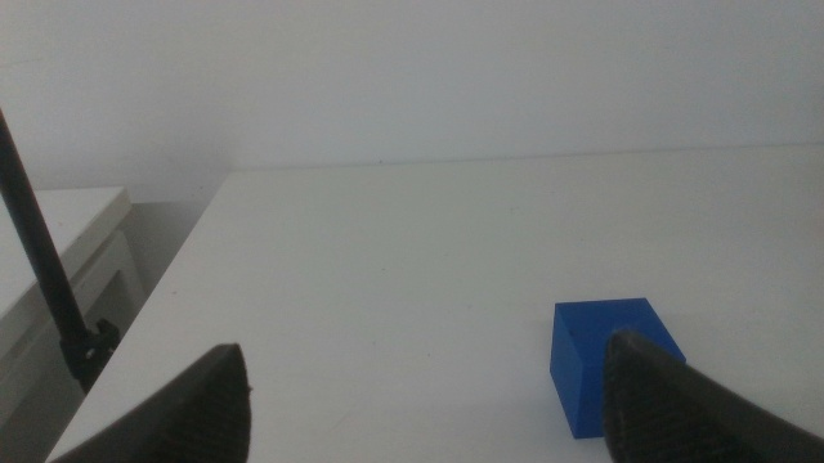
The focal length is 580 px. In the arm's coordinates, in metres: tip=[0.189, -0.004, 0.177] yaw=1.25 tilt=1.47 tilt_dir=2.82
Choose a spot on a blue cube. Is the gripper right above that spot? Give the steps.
Blue cube: at (587, 320)
Where the gripper would land: below the picture
Gap right in the picture ~ 0.083 m
Gap up in the picture ~ 0.156 m
Picture right, in the arm's axes = (cos(yaw), sin(yaw)) = (cos(1.25), sin(1.25)) = (0.315, 0.949)
Picture up, in the arm's axes = (-sin(yaw), cos(yaw)) = (-0.949, 0.315)
Move = gap right * picture right + gap up * picture up = 0.083 * (0.315, 0.949) + 0.156 * (-0.949, 0.315) = (-0.122, 0.128) m
Target = tip + move = (0.189, -0.004) + (-0.122, 0.128) = (0.067, 0.124) m
Length of the move = sqrt((-0.122)**2 + 0.128**2) = 0.177 m
Lined up (within 0.02 m)? 0.177 >= 0.02, so no
